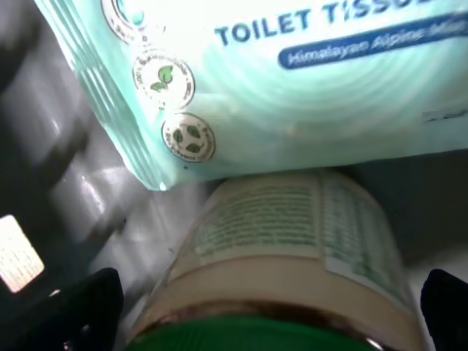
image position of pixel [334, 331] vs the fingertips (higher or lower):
lower
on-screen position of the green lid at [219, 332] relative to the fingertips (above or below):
below
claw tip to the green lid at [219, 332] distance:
4.9 centimeters
